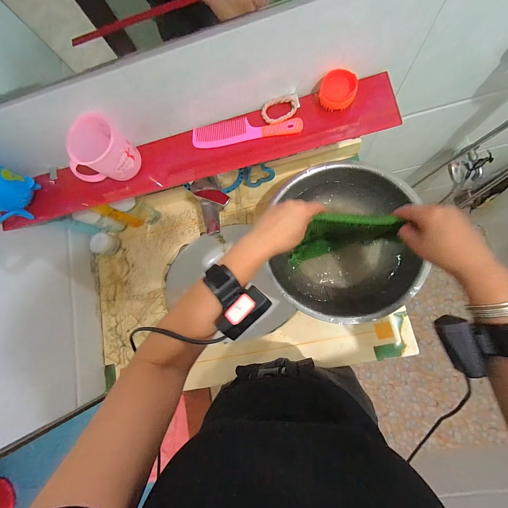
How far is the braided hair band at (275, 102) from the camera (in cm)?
41.9
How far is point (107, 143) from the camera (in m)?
0.379
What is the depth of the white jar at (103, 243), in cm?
68.8
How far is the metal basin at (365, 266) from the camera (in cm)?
54.7
